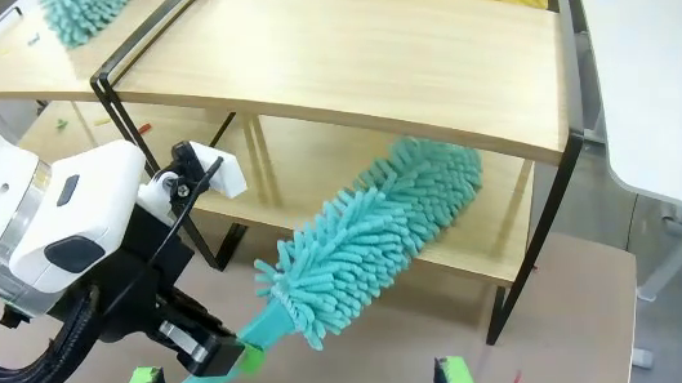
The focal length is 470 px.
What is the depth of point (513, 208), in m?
0.46
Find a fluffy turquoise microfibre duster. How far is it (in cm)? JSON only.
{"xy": [337, 263], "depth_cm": 39.3}
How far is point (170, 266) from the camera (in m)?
0.29
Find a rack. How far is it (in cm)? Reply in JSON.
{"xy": [303, 78], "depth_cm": 36.1}
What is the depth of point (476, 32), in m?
0.35
